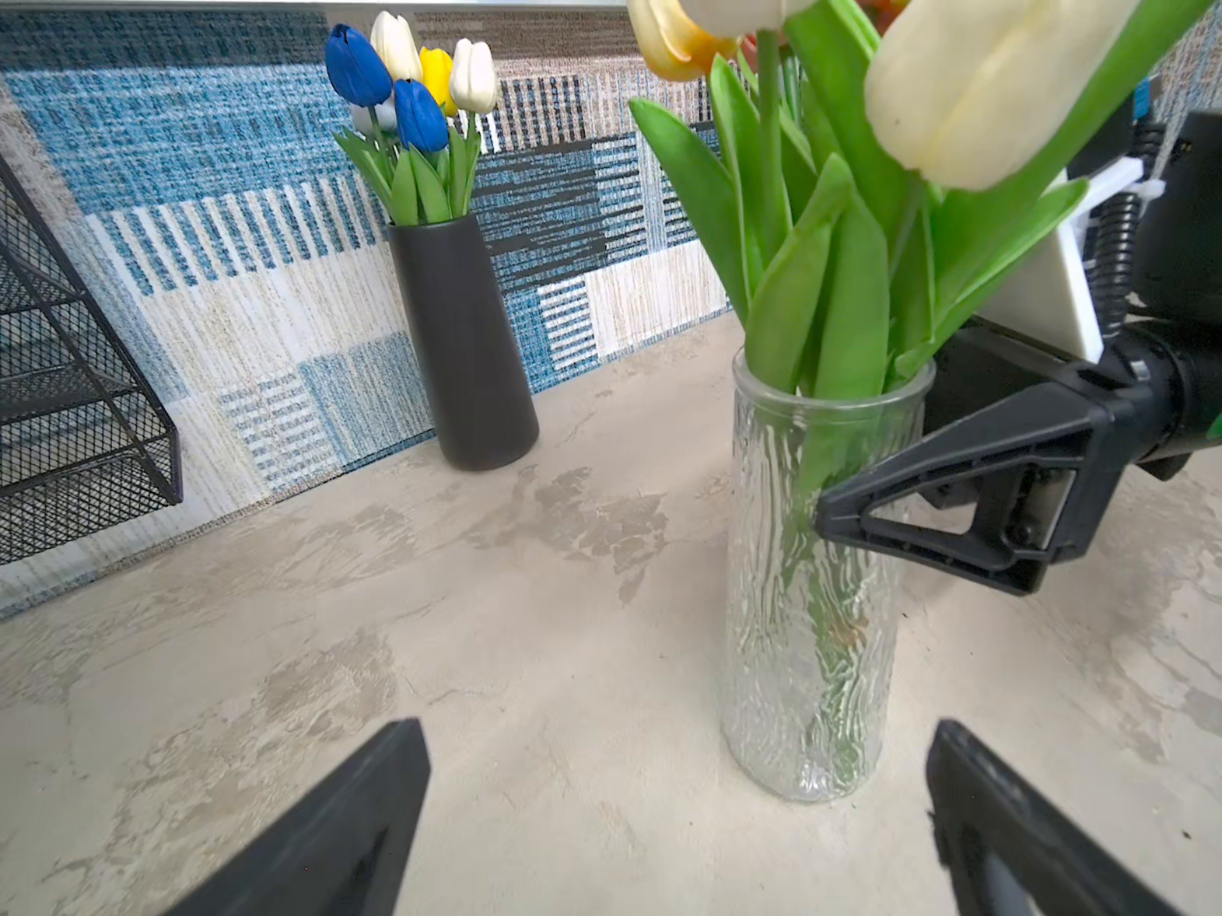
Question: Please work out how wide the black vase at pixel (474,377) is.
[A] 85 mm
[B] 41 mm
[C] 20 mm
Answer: A

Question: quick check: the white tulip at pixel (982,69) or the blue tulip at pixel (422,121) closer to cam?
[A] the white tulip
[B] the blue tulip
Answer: A

